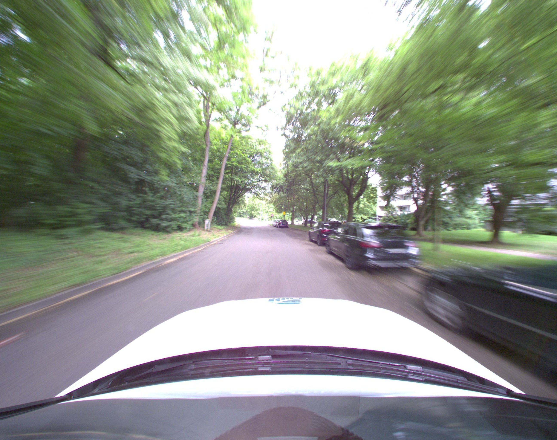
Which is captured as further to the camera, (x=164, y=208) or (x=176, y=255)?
(x=164, y=208)

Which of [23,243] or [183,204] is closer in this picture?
[23,243]

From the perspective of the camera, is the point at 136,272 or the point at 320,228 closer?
the point at 136,272

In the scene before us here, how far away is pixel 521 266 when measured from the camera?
2.17 meters

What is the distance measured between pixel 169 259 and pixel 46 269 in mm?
3389

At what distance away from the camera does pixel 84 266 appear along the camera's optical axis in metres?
5.47

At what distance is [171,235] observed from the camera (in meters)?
13.5

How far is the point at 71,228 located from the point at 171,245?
11.0ft

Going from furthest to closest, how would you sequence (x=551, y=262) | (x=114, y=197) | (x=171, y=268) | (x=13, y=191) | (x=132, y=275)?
(x=114, y=197) → (x=13, y=191) → (x=171, y=268) → (x=132, y=275) → (x=551, y=262)

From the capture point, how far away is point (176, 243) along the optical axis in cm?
1126

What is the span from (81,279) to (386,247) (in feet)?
24.4

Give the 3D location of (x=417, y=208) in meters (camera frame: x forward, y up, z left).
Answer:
(20.26, 0.97, -13.15)

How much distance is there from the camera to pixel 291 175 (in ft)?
82.8

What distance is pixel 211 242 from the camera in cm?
1367

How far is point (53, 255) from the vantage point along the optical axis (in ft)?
18.5

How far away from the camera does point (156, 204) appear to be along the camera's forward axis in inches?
517

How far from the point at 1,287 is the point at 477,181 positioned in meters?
17.7

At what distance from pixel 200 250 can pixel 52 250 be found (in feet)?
18.4

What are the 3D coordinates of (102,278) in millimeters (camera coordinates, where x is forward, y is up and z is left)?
(5115, -1456, 4420)

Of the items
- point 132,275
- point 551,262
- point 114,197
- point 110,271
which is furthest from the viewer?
point 114,197

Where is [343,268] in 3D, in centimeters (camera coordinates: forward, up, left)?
(653, -155, -192)

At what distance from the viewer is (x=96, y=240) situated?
25.9 feet

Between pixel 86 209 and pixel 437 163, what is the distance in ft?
44.9
